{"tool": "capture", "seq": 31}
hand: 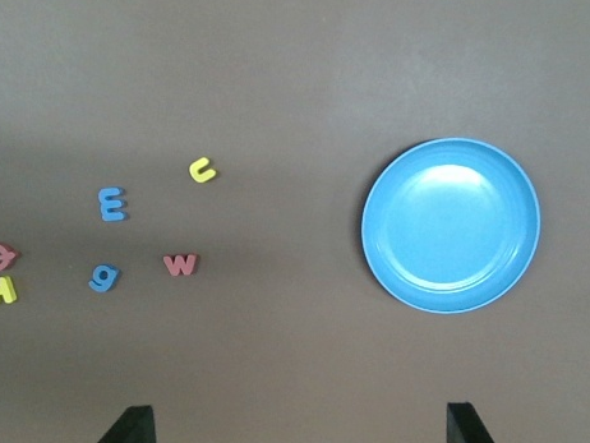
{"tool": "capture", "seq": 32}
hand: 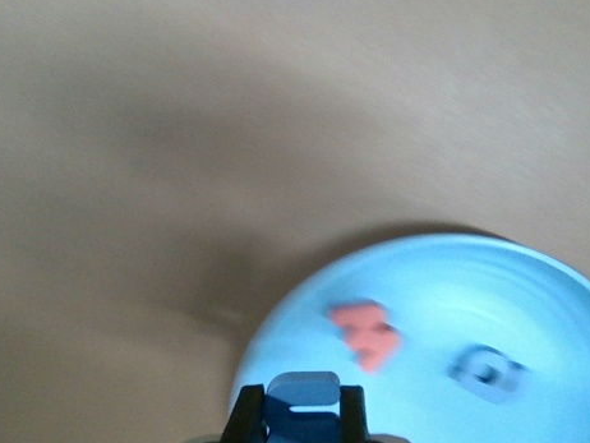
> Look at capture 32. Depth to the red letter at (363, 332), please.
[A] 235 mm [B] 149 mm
A
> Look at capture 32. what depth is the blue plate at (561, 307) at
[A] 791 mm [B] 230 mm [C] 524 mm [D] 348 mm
B
